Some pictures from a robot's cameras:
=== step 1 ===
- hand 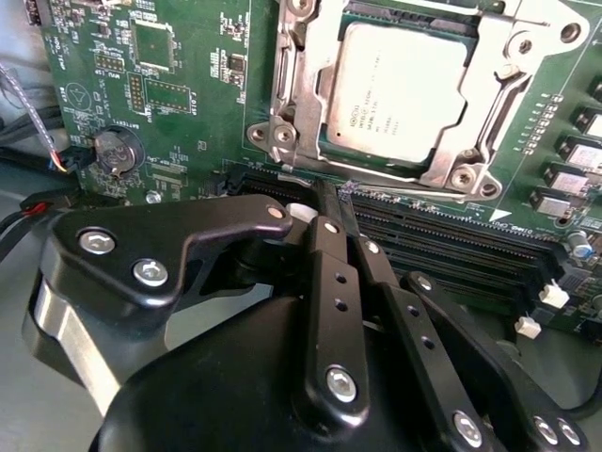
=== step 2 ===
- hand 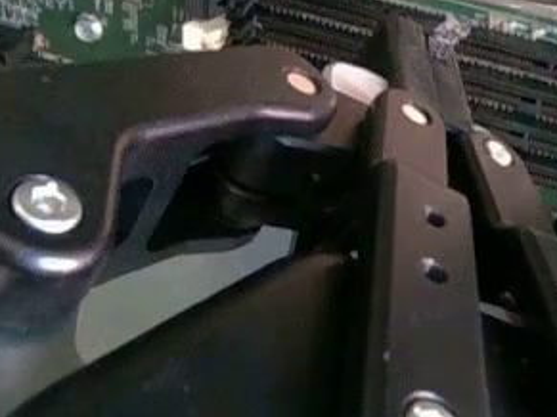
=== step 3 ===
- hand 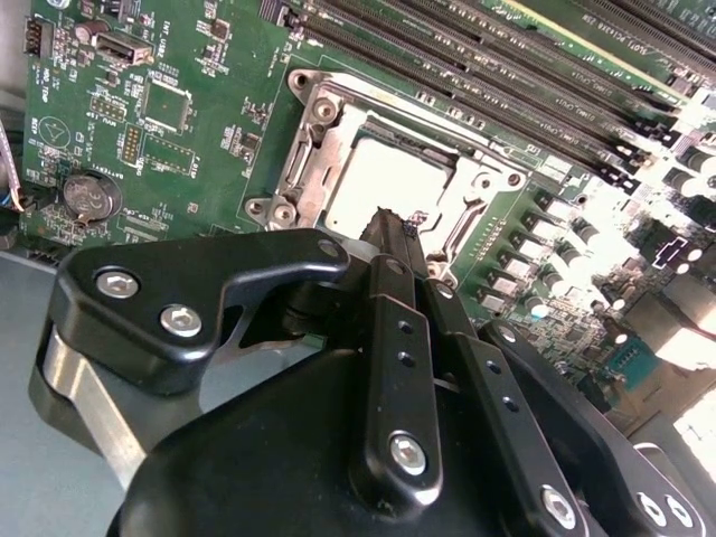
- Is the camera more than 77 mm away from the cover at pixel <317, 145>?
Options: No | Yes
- Yes
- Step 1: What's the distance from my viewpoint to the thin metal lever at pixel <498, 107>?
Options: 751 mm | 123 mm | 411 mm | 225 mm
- 123 mm
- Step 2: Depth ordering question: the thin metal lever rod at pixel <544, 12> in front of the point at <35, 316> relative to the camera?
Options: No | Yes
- No
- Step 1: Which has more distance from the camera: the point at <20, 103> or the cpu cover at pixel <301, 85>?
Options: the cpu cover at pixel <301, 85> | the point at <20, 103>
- the point at <20, 103>
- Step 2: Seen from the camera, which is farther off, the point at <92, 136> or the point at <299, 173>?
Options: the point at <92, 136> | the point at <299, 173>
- the point at <299, 173>
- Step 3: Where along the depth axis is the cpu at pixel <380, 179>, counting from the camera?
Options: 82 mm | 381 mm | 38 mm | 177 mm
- 177 mm
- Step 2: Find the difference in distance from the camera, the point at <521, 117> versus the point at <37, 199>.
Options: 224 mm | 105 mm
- 105 mm
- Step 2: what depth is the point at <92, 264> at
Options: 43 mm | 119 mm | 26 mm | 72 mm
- 72 mm
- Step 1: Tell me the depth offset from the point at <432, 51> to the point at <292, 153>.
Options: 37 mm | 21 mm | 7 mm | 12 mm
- 37 mm
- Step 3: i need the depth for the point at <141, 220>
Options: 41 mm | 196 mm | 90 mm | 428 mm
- 196 mm
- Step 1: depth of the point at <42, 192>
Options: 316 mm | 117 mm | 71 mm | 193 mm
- 193 mm
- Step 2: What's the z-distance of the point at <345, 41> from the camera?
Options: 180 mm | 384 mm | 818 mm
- 180 mm
